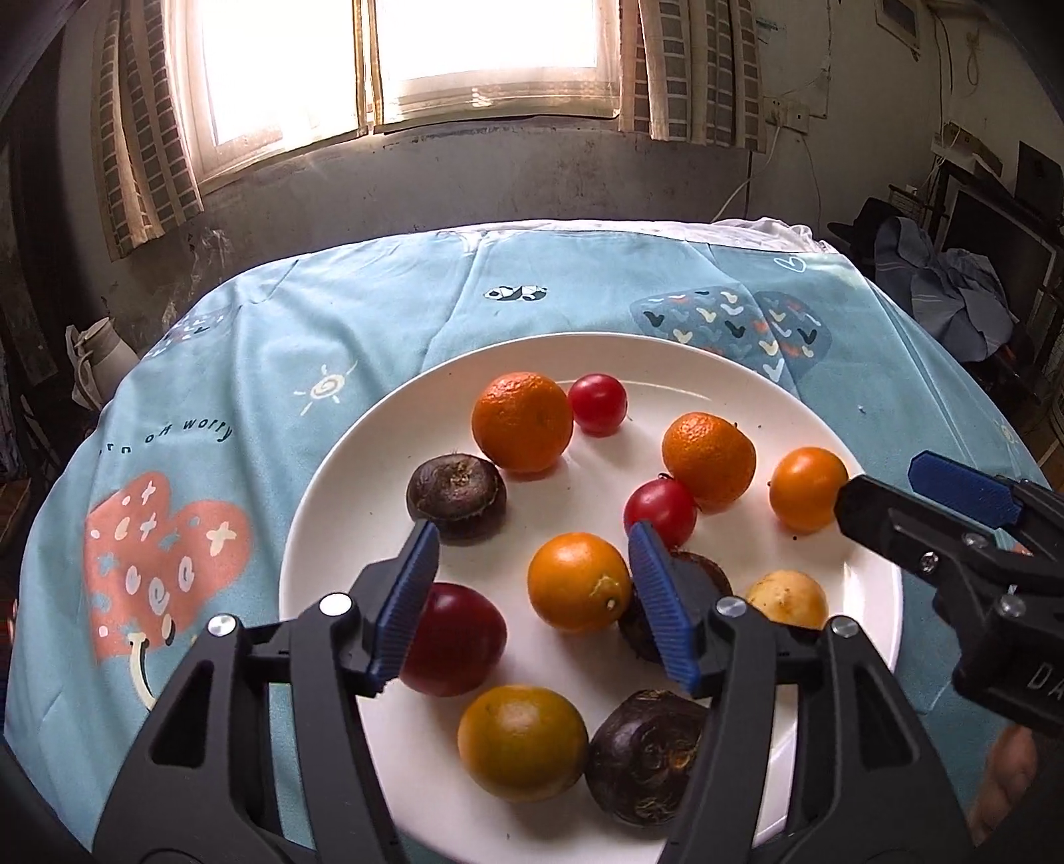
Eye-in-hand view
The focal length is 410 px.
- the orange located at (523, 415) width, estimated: 44 millimetres
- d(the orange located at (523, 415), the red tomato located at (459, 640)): 97 millimetres
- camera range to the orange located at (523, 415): 175 millimetres
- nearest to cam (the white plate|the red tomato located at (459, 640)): the red tomato
